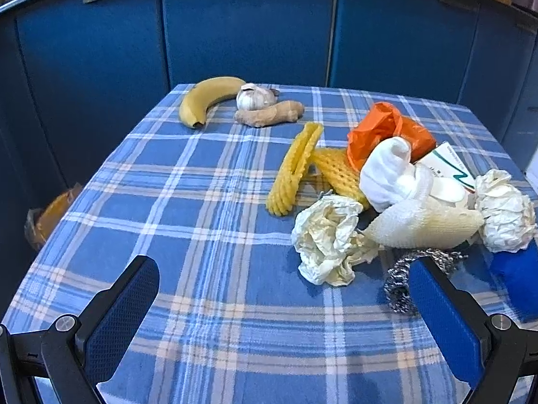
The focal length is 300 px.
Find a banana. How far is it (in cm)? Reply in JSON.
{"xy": [207, 98], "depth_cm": 40.5}
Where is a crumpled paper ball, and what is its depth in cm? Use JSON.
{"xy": [327, 243], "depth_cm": 18.8}
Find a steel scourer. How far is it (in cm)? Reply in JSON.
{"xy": [399, 284], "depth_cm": 17.2}
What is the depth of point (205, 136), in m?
0.360
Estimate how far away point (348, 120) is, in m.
0.401
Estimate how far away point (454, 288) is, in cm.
8.3
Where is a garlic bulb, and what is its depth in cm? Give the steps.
Position in the image: (255, 96)
Edges: (236, 97), (277, 97)
Apparent span = 277 - 236 = 41 px
Real span ~ 5.6 cm
Depth = focal length * real span / apparent span = 300 * 5.6 / 41 = 41.0 cm
